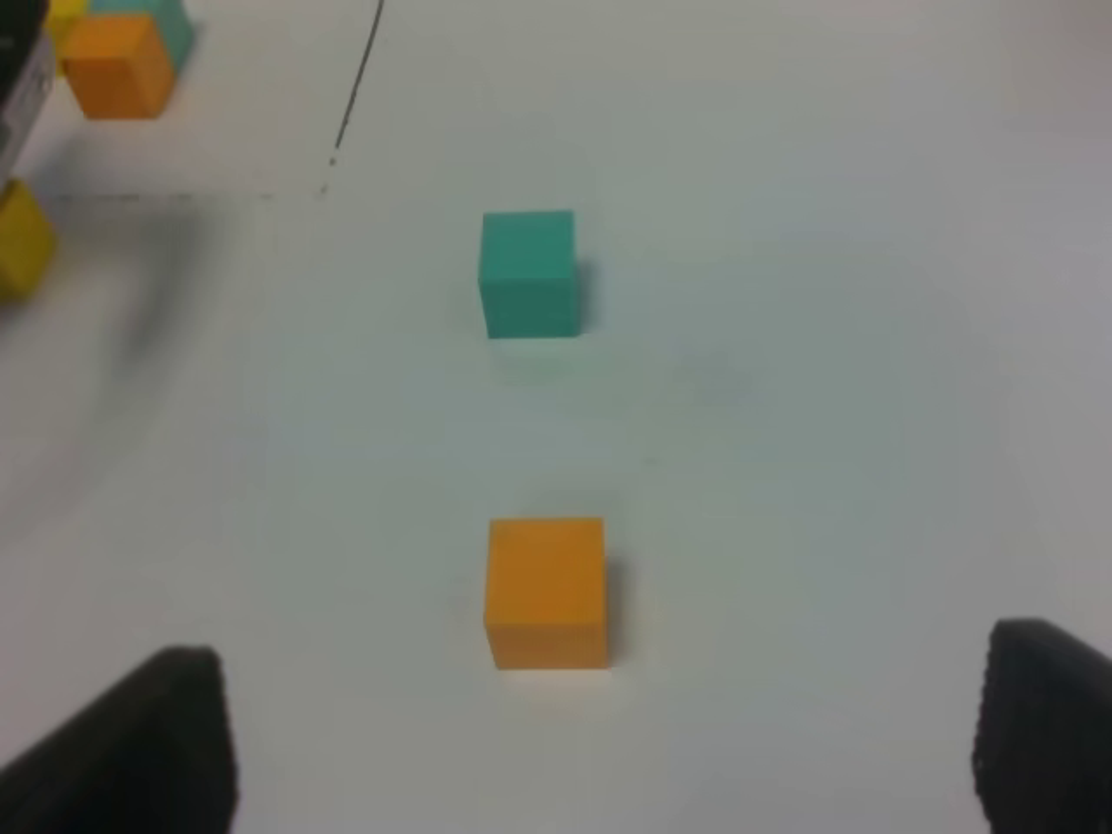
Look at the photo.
**Question:** In three-dimensional space, how far apart are the orange cube located at (548, 593) and the template located at (120, 72)?
**Answer:** Around 40.1 centimetres, point to point.

**Question:** Looking at the orange cube located at (548, 593), how wide is it?
**Answer:** It measures about 4.1 centimetres.

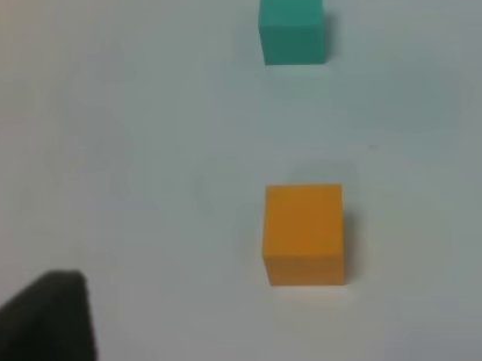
**Question:** In three-dimensional space, how far apart are the teal cube located at (293, 21) and the orange cube located at (304, 232)?
**Answer:** Around 15.1 centimetres, point to point.

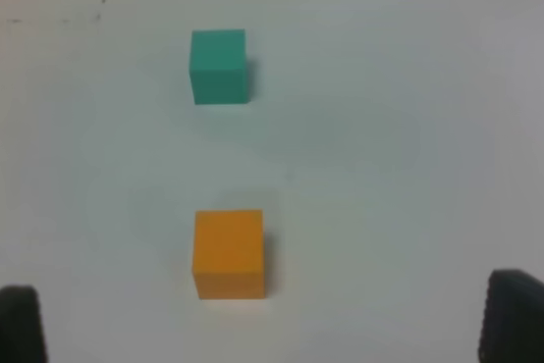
**Question:** In three-dimensional space, how far apart are the teal cube located at (219, 66) and the orange cube located at (229, 253)?
**Answer:** Around 15.1 centimetres, point to point.

